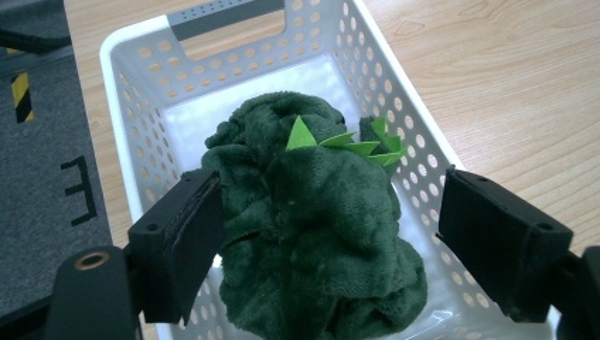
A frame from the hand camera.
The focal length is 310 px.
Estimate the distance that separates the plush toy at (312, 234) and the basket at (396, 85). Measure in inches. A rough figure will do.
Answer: Around 4 in
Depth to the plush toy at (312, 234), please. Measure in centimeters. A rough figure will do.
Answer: Around 15 cm
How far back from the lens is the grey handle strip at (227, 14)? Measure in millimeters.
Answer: Around 208 mm
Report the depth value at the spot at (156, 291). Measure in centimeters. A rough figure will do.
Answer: Around 7 cm
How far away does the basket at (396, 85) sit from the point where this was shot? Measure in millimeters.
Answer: Around 189 mm
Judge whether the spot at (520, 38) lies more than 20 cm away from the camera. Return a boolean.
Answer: True
